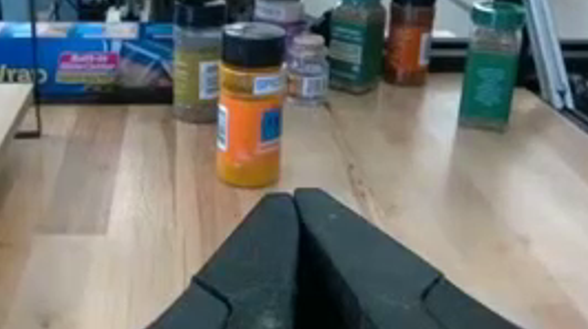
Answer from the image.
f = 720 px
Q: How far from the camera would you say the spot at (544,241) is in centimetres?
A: 45.7 centimetres
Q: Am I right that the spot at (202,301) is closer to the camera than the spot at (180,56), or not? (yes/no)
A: Yes
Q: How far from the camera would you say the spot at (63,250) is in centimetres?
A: 41.4 centimetres
